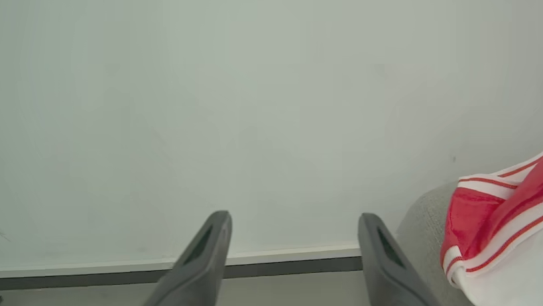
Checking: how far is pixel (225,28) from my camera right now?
561 millimetres

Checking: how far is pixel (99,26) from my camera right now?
586 millimetres

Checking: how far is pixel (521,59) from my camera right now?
511 millimetres

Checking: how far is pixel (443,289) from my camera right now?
257 millimetres

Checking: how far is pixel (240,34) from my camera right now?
561 millimetres

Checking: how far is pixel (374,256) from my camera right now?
85 millimetres

